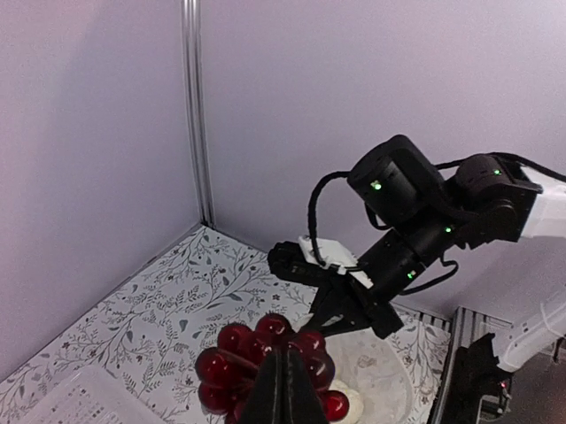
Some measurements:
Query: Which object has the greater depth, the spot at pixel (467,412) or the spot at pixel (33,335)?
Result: the spot at pixel (33,335)
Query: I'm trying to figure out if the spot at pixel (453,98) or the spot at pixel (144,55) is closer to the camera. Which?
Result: the spot at pixel (453,98)
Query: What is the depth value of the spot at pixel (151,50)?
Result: about 21.3 in
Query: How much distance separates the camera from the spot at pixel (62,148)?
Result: about 17.4 in
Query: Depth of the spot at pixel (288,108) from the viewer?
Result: about 23.4 in
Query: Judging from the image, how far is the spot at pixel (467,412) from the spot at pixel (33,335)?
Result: about 34.2 in
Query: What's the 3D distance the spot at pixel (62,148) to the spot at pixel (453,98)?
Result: about 27.3 in
